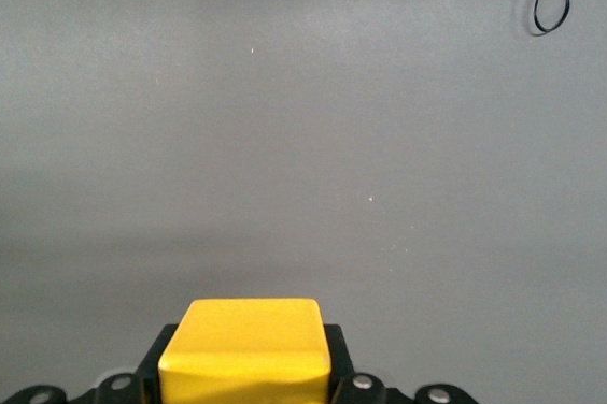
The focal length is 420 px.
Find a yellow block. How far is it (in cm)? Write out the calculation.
Position in the image: (244, 374)
Opposite edges: (159, 379), (329, 379)
Span in the image = 329 - 159 = 170 px
True span ~ 4.8 cm
Distance from the camera = focal length * true span / span in the image = 420 * 4.8 / 170 = 11.9 cm
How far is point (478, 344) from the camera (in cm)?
57.8
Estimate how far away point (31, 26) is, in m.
0.494
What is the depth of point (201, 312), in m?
0.150
